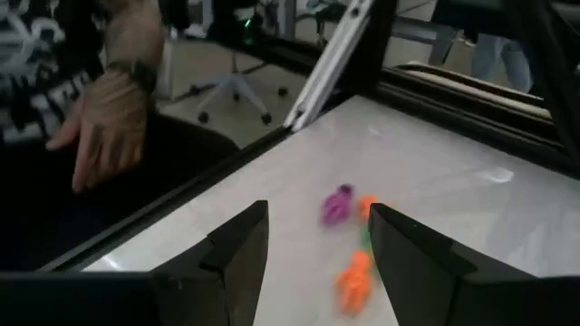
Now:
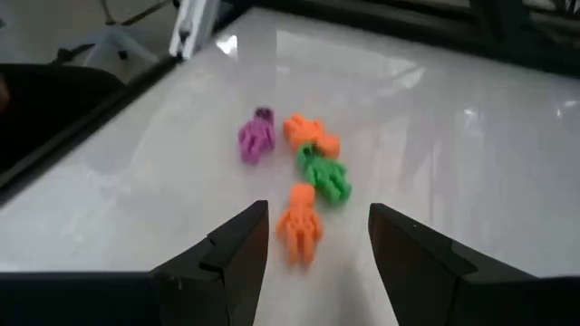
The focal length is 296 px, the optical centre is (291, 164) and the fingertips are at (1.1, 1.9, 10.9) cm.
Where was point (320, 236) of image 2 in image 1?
[370, 296]
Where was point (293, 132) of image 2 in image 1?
[363, 210]
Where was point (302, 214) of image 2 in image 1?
[358, 276]
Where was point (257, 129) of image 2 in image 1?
[339, 201]
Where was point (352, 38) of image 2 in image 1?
[439, 135]
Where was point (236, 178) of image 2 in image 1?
[313, 240]
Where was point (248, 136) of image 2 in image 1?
[330, 205]
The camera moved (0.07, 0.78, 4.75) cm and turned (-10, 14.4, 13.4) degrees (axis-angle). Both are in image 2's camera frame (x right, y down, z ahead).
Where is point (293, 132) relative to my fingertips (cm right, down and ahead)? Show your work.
Match in image 1: (363, 210)
Lens distortion: small
Corrected for the turn = (363, 210) rotated by (10, -14.4, -13.4) degrees = (290, 149)
Disparity in y = 149 − 132 = 17 px
Pixels from centre = 149 − 164 = -15 px
Depth = (focal length × move down − pixels from centre × move ahead) ÷ disparity = (296 × 0.78 − (-15) × 4.75) ÷ 17 = (230.88 − (-71.25)) ÷ 17 = 302.13 ÷ 17 = 17.8 cm
Right of the camera = (x − centre x) × depth ÷ focal length = (293 − 291) × 17.8 ÷ 296 = 0.1 cm
Down from the camera = (y − centre y) × depth ÷ focal length = (132 − 164) × 17.8 ÷ 296 = -1.9 cm
Offset = (right, down, depth) − fingertips = (0.1, -1.9, 17.8) − (1.1, 1.9, 10.9) = (-1.0, -3.8, 6.9) cm
If I closed now, would that point be between the fingertips? no
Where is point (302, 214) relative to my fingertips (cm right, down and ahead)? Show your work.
Match in image 1: (358, 276)
Lens distortion: small
Corrected for the turn = (358, 276) rotated by (10, -14.4, -13.4) degrees = (298, 209)
Disparity in y = 209 − 214 = -5 px, too small to triangulate
Estimated depth ≈ 13.2 cm
Right of the camera = (x − centre x) × depth ÷ focal length = (302 − 291) × 13.2 ÷ 296 = 0.5 cm
Down from the camera = (y − centre y) × depth ÷ focal length = (214 − 164) × 13.2 ÷ 296 = 2.2 cm
Offset = (right, down, depth) − fingertips = (0.5, 2.2, 13.2) − (1.1, 1.9, 10.9) = (-0.6, 0.3, 2.3) cm
If I closed now, would that point be between the fingertips? no
